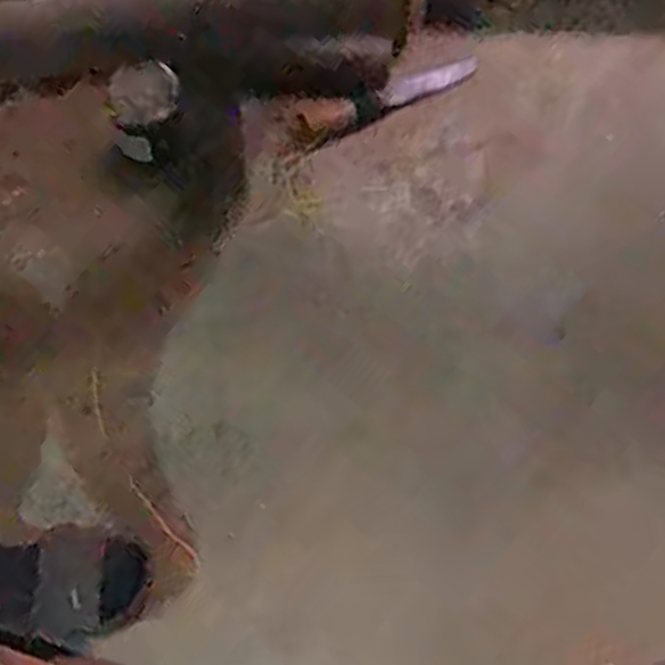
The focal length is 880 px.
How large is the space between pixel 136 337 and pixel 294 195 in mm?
322

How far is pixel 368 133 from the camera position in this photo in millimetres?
1329

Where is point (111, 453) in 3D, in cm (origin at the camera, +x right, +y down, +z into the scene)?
(-29.0, 15.7, 114.0)

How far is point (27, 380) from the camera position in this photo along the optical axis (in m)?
1.179

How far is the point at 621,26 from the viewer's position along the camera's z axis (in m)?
1.450

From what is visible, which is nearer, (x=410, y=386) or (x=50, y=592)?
(x=50, y=592)

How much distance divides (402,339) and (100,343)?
43.5cm

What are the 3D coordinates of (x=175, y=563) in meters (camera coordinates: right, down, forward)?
(-0.192, 0.278, 1.080)

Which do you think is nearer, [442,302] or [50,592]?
[50,592]

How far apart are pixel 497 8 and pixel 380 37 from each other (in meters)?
0.306

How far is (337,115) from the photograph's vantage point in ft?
4.403

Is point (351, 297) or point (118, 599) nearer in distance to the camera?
point (118, 599)

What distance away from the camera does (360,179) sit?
1.323m

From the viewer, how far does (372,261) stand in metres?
1.318

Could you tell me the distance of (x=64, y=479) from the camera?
1111mm

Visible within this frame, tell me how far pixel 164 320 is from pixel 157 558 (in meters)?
0.355

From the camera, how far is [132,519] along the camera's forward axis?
1100mm

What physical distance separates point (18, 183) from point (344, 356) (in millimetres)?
562

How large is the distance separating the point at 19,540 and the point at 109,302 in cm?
36.7

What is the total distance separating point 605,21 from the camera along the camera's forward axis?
1453 millimetres

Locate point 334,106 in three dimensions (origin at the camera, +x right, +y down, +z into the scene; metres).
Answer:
(0.002, -0.348, 1.341)
